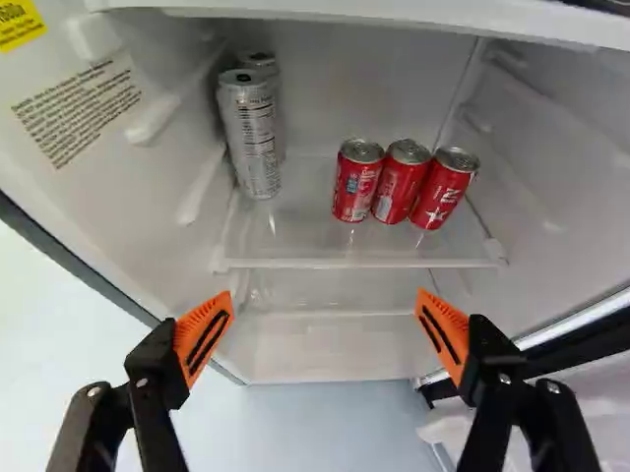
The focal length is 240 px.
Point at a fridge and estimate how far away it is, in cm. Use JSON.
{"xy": [114, 159], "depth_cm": 14.6}
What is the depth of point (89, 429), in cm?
8.4
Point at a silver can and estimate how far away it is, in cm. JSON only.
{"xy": [246, 97], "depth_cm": 25.8}
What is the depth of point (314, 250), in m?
0.321
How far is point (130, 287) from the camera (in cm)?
16.8
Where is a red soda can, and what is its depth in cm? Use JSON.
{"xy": [408, 159], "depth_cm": 28.2}
